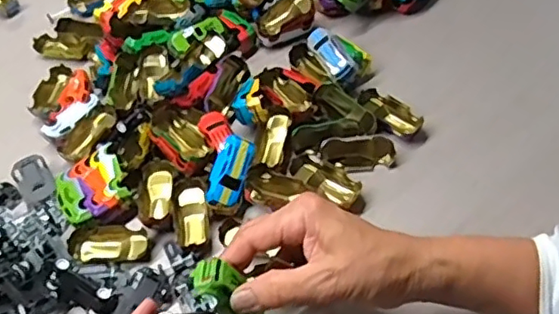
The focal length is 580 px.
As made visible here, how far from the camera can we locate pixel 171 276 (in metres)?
0.471

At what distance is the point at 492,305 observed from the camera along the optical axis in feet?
1.211

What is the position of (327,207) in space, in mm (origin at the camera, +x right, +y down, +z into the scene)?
(31, 32, 371)

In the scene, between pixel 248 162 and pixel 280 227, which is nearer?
pixel 280 227

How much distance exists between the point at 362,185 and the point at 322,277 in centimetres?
18.1

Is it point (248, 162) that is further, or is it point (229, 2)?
point (229, 2)

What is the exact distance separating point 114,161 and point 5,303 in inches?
5.61

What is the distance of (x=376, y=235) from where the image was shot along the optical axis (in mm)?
365

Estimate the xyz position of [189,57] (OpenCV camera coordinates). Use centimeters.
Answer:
(-9.4, -10.3, 60.5)

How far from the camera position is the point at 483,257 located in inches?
14.34

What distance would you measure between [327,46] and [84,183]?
0.850ft

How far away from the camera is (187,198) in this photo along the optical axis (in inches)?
20.68

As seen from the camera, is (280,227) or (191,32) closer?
(280,227)

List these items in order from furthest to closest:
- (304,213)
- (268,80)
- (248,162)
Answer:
(268,80) > (248,162) > (304,213)

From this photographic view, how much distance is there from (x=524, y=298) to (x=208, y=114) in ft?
1.008

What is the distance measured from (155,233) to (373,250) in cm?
21.8

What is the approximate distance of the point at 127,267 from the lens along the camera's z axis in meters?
0.475

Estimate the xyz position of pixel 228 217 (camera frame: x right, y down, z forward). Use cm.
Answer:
(-4.3, 5.1, 49.4)

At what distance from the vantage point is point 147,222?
484 mm

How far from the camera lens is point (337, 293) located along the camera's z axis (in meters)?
0.346

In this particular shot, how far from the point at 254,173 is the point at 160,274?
11.1 cm

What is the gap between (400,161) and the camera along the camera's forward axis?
523mm

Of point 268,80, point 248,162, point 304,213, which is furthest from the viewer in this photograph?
point 268,80
